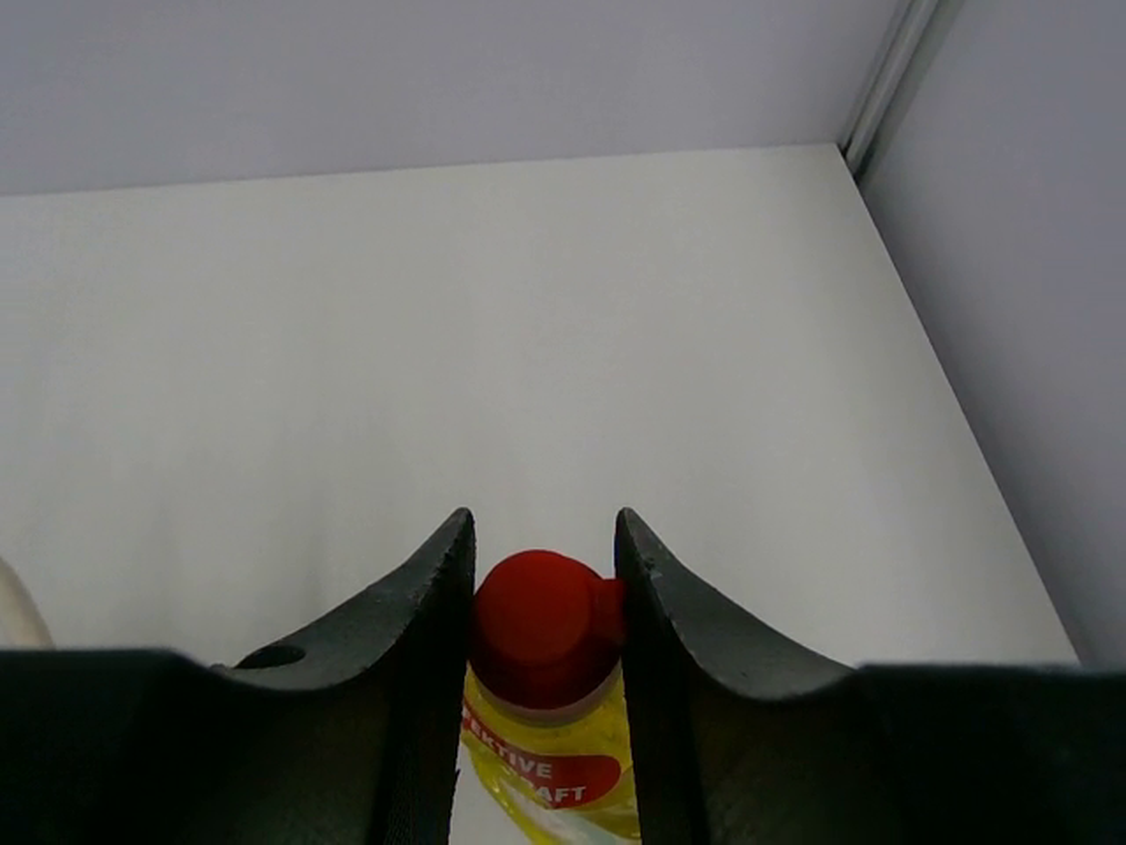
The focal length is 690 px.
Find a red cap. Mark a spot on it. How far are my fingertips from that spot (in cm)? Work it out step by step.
Where the fingertips would meet: pixel (545, 522), depth: about 14.9 cm
Red cap: pixel (549, 625), depth: about 11.2 cm
Ahead = object depth - fingertip depth = 11.2 - 14.9 = -3.7 cm
Right of the fingertips: about 0.2 cm
Down from the fingertips: about 1.2 cm
Total distance = sqrt(ahead^2 + right^2 + down^2) = sqrt((-3.7)^2 + 0.2^2 + 1.2^2) = 3.9 cm
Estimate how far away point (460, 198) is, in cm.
56.8
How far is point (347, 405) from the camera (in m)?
0.466
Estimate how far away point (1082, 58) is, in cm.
39.3
